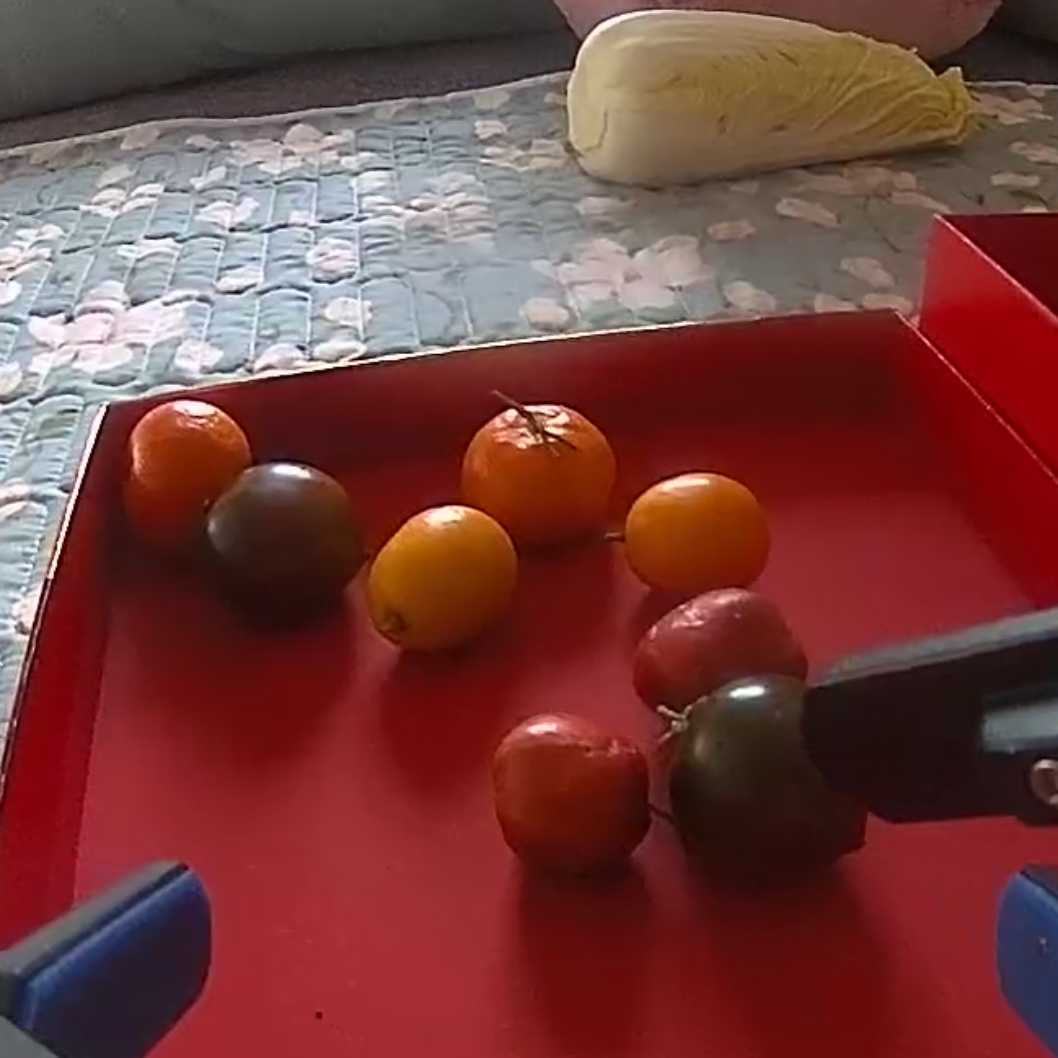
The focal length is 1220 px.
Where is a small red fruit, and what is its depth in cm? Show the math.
Pixel: (574, 786)
Edges: (572, 716), (572, 872)
Size in the image = 872 - 716 = 156 px
Physical size: about 2.9 cm
Distance = focal length * physical size / size in the image = 1220 * 2.9 / 156 = 22.7 cm
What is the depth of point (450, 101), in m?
0.64
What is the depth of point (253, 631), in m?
0.29
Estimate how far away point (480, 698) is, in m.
0.28
